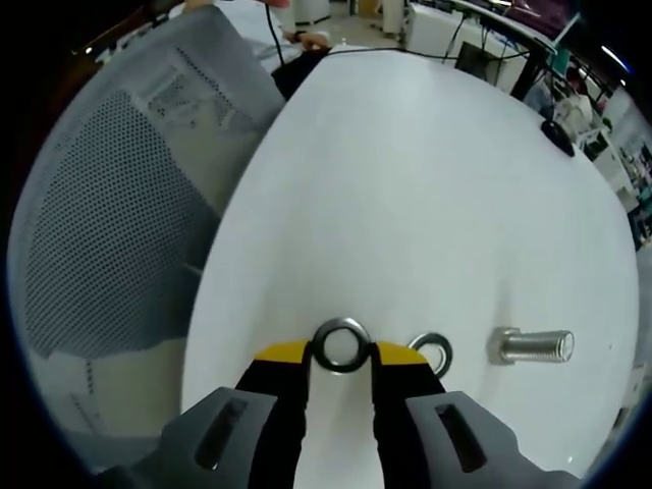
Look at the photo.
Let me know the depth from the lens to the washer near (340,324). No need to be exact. About 12 centimeters.
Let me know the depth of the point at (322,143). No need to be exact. About 17 centimeters.
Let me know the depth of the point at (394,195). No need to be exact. About 15 centimeters.
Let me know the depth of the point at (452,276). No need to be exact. About 13 centimeters.
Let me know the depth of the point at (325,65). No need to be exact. About 23 centimeters.
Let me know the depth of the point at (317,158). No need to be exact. About 17 centimeters.
